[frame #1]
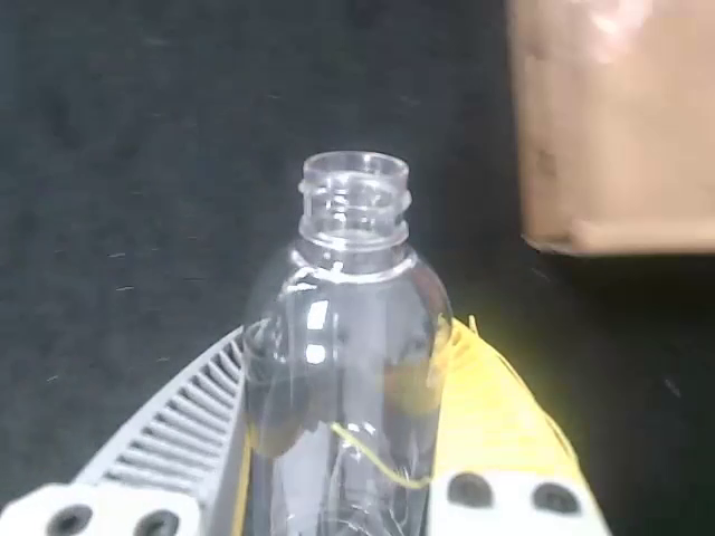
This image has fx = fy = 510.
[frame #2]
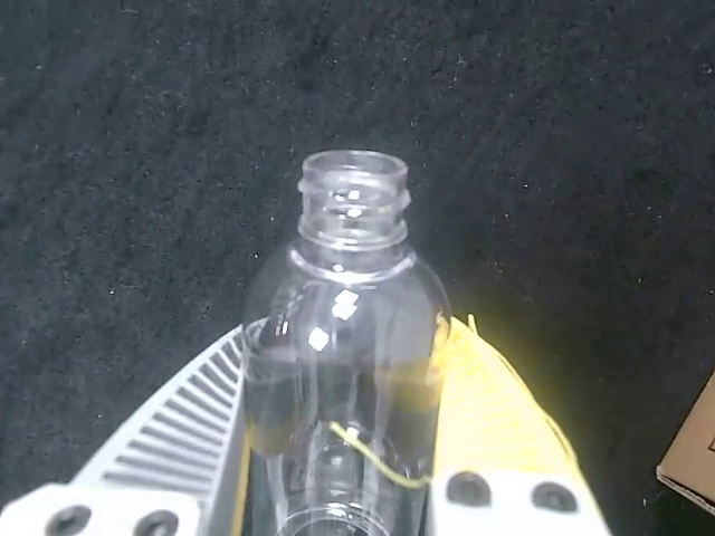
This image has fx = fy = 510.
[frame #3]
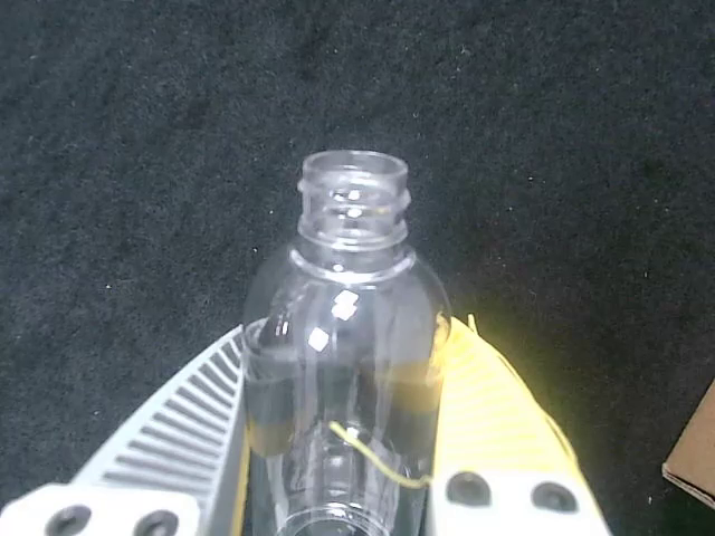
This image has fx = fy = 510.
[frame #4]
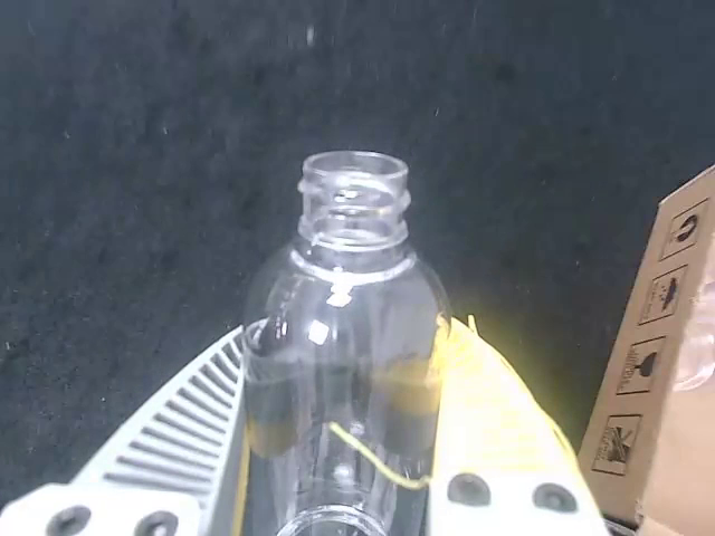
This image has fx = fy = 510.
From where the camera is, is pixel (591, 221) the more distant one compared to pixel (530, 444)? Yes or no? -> Yes.
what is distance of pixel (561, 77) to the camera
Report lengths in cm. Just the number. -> 25.7
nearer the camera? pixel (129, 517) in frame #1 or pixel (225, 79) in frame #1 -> pixel (129, 517) in frame #1
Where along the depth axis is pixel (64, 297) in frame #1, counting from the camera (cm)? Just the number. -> 19.9
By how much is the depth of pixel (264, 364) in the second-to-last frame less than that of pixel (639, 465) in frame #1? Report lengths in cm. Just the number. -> 7.8
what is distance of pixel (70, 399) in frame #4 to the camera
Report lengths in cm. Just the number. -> 20.4
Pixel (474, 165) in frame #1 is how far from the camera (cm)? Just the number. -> 18.4
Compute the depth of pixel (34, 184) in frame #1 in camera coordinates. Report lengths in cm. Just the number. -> 20.0
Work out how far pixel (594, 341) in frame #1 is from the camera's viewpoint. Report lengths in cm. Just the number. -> 18.1
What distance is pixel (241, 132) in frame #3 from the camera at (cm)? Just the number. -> 16.4
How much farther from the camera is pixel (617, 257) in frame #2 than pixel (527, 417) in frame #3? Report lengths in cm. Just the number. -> 7.8
